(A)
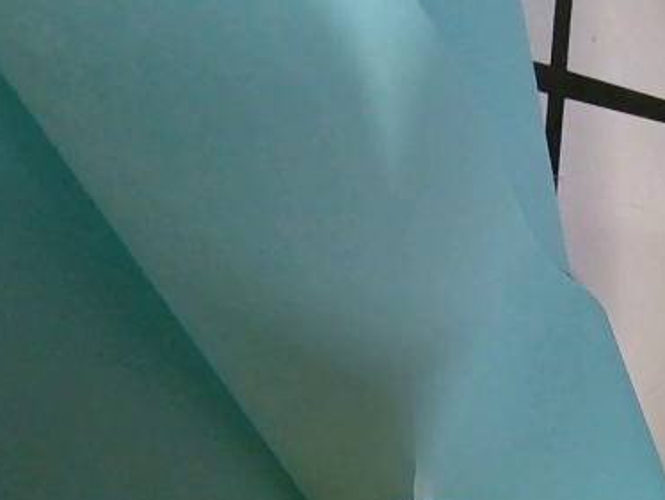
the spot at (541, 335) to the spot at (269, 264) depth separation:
2.8cm
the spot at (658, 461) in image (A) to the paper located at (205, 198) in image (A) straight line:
9.9cm
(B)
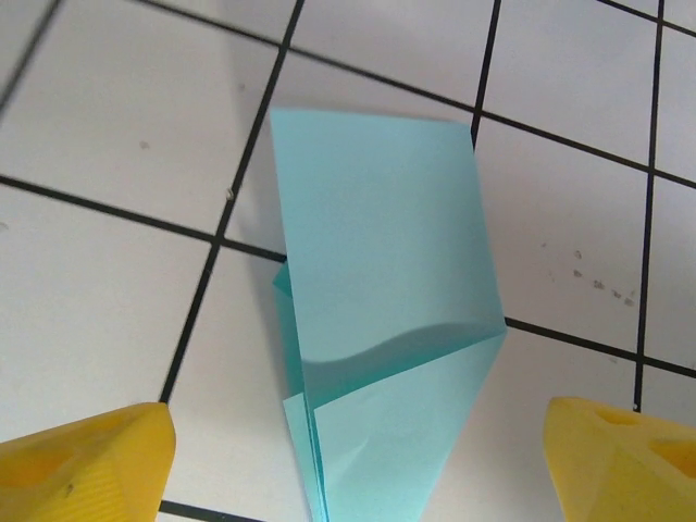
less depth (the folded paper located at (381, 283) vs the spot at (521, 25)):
the folded paper located at (381, 283)
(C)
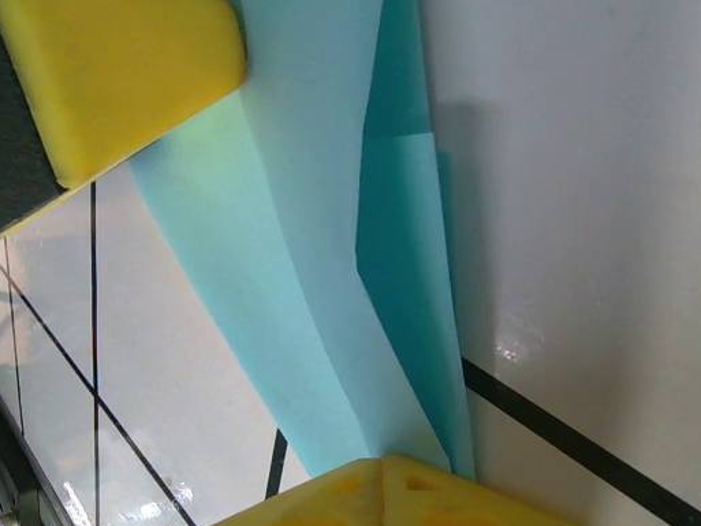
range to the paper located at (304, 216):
9.5cm
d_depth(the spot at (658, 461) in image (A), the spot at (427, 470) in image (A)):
3.2cm
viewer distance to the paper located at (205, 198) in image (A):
6.8cm
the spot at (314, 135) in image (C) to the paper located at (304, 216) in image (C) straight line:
1.4cm
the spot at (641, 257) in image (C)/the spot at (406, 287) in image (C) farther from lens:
the spot at (406, 287) in image (C)
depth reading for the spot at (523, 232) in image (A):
9.7cm
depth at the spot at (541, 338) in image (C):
6.9cm
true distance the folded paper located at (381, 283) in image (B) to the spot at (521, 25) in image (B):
17.3cm
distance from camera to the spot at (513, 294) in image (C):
7.2cm
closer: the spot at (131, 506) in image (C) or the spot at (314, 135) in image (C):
the spot at (314, 135) in image (C)
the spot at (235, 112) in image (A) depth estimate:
6.8cm
